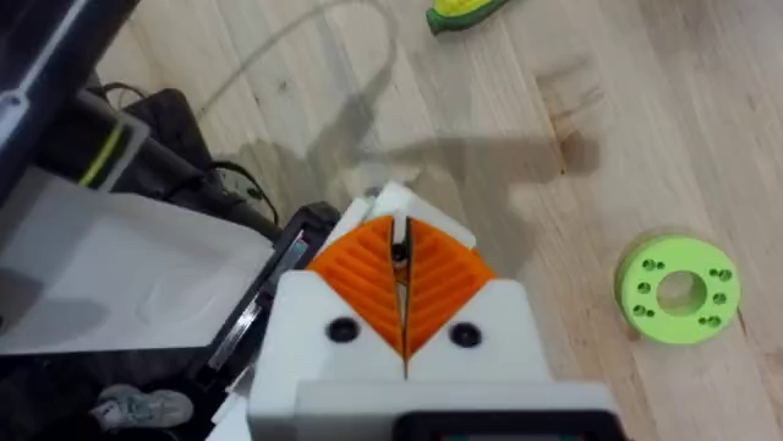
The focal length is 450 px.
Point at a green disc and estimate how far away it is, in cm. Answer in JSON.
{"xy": [683, 324], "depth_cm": 36.2}
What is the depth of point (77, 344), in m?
0.153
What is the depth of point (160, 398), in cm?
137.9
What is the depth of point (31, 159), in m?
0.102
